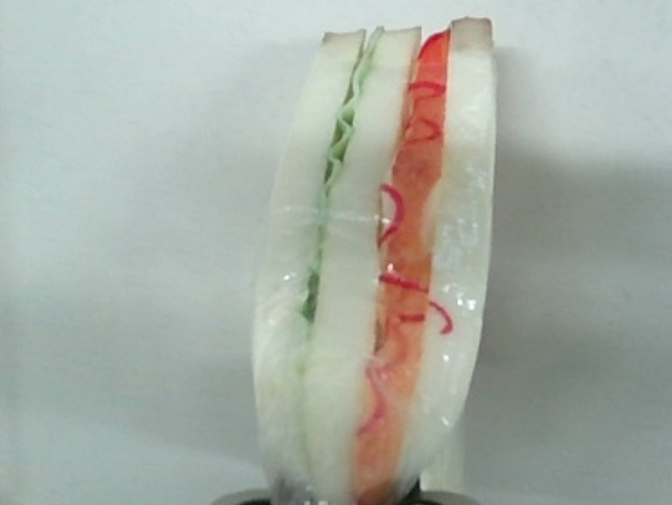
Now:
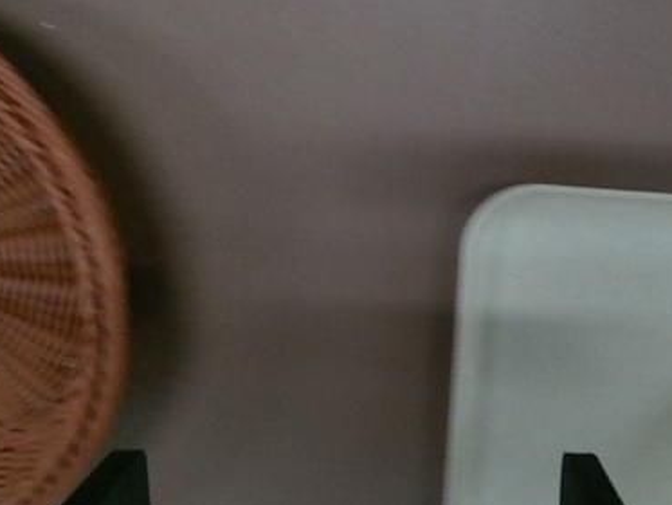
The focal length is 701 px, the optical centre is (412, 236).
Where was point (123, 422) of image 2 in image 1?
out of view
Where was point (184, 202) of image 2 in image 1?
out of view
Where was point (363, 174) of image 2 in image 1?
out of view
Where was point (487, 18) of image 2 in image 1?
out of view
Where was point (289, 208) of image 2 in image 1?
out of view
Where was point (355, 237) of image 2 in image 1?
out of view
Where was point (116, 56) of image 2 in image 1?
out of view
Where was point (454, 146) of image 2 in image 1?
out of view
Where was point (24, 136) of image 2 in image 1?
out of view
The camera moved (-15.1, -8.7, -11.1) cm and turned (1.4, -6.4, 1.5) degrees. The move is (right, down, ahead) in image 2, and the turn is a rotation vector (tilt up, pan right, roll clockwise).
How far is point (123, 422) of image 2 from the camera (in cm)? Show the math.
Match in image 1: out of view, so can't triangulate
Depth ≈ 39.4 cm
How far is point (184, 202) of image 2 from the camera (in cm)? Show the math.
Match in image 1: out of view, so can't triangulate
Depth ≈ 35.6 cm
